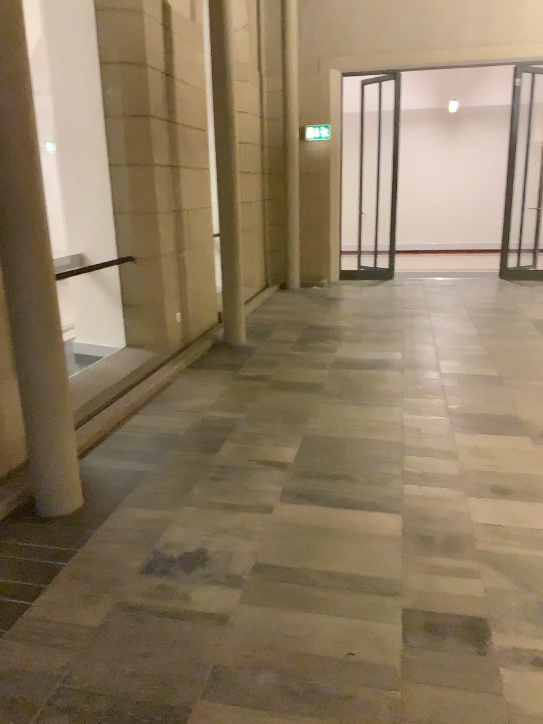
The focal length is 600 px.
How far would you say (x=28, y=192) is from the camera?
258 cm

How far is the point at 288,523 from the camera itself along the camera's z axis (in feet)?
9.16

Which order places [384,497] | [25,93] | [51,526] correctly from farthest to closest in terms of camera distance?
[384,497] → [51,526] → [25,93]

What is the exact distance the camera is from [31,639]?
208 centimetres

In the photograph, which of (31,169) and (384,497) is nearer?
(31,169)

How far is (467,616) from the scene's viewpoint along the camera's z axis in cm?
215

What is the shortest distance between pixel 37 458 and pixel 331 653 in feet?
5.47

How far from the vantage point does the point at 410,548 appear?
2570 millimetres

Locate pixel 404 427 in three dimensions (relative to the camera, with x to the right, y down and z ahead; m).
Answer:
(0.86, 0.47, 3.87)

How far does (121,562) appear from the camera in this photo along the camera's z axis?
250cm

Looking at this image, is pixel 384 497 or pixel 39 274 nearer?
pixel 39 274

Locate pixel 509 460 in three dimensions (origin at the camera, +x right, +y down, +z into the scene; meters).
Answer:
(1.33, 0.60, 3.37)

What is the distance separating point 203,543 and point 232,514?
26cm

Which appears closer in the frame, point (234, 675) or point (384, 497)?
point (234, 675)

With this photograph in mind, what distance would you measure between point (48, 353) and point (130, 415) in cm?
141

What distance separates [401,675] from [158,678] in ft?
2.51

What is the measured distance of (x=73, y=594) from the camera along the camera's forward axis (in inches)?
90.9

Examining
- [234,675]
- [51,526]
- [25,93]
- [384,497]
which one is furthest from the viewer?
[384,497]

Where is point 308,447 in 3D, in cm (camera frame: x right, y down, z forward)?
(23, 55, 359)

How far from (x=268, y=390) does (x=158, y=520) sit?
73.5 inches

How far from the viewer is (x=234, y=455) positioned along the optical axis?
3.49m

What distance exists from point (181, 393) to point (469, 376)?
2.27 metres

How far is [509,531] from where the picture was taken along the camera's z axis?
2.67 m
